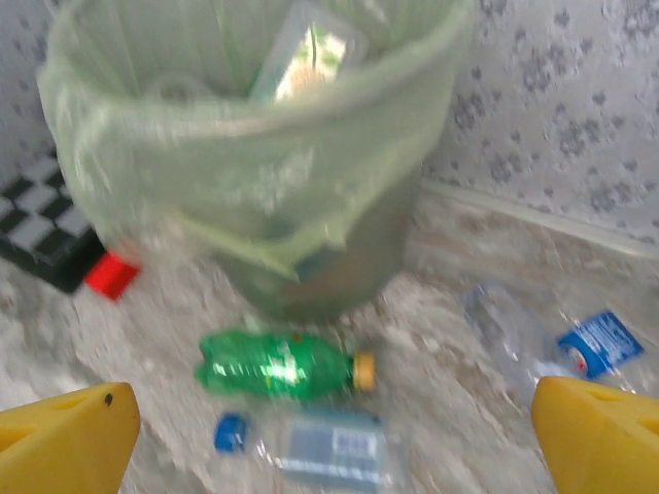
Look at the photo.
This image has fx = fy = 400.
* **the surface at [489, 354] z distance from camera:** 39.1 cm
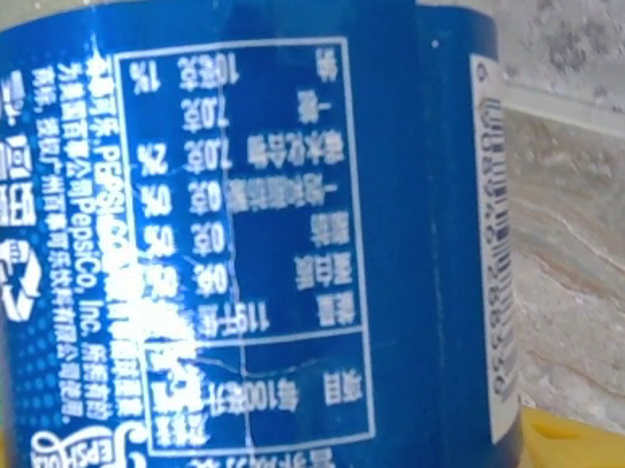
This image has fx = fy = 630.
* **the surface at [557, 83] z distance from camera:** 46.8 cm
